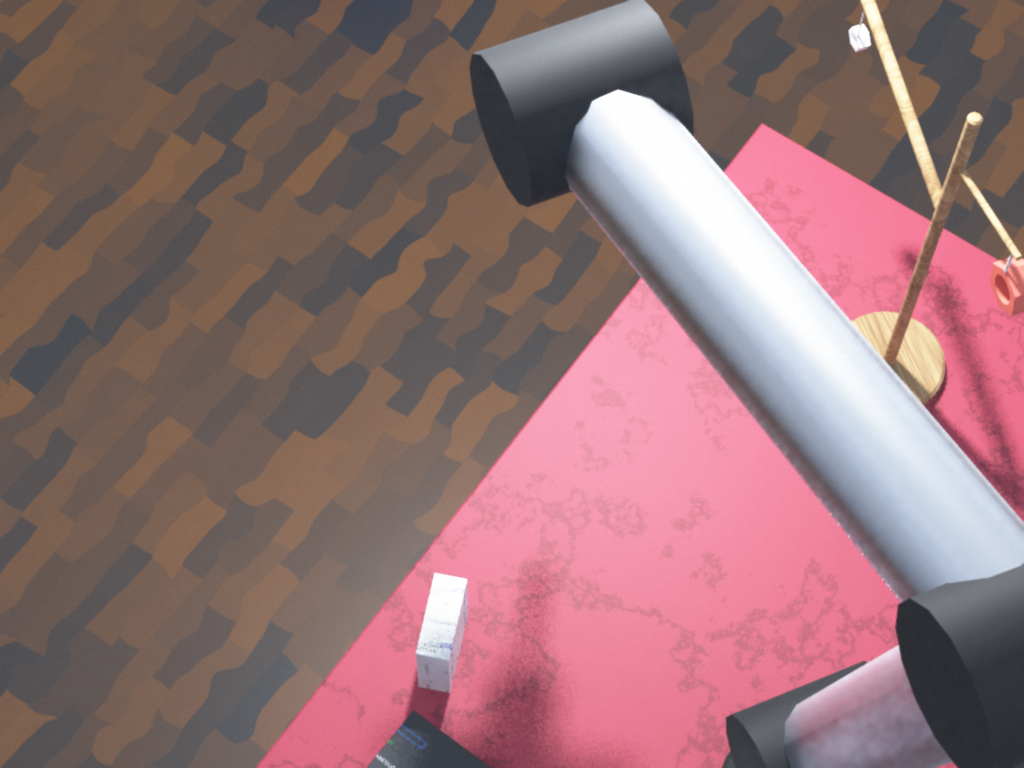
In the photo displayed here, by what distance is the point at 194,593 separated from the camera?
2.620 m

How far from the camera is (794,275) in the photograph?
1.303 m

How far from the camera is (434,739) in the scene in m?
1.833

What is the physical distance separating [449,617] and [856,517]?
2.130 ft

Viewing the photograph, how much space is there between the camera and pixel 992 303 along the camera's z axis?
2058mm

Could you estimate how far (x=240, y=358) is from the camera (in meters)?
2.765

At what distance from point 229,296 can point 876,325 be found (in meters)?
1.050

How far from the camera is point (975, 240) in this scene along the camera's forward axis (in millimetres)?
2853

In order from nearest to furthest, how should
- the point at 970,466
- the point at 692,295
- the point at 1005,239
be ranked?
the point at 970,466
the point at 692,295
the point at 1005,239

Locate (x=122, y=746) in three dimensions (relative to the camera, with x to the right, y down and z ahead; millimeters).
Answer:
(-454, 423, 2534)

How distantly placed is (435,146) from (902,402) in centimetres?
172.6

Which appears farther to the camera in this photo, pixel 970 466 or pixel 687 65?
pixel 687 65

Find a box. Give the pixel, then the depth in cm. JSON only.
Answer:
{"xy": [442, 633], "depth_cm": 181.4}

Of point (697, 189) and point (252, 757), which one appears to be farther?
point (252, 757)

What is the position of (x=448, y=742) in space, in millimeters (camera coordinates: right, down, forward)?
(-54, 302, 1831)

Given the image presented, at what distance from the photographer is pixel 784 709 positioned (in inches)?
65.54

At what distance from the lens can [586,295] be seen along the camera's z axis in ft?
9.221

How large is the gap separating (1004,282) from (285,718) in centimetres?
116.3
